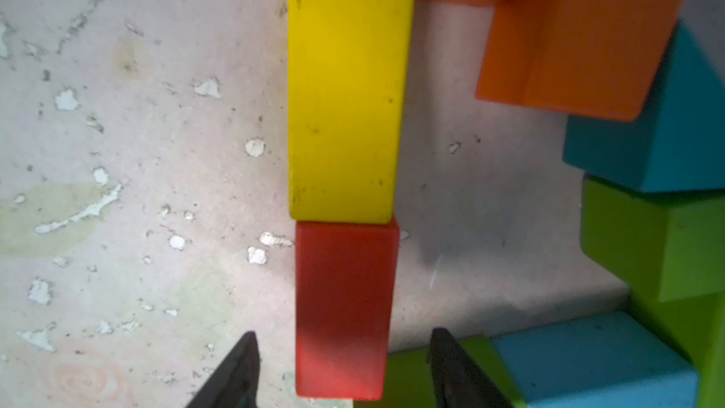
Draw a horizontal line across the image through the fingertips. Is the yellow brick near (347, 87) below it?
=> No
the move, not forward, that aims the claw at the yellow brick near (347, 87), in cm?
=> Right: 0.2 centimetres, up: 7.3 centimetres
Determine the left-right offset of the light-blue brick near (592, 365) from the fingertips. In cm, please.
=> Right: 9.4 centimetres
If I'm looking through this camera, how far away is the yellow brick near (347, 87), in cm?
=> 7.1 centimetres
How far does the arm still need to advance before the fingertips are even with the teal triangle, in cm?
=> 0.7 centimetres
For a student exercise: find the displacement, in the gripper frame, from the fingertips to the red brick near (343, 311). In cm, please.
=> Right: 0.2 centimetres, up: 1.4 centimetres, back: 0.2 centimetres
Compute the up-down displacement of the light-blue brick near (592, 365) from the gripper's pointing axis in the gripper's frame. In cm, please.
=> Down: 1.9 centimetres
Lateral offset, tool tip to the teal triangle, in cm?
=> Right: 8.0 centimetres
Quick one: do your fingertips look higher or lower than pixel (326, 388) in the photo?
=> Higher
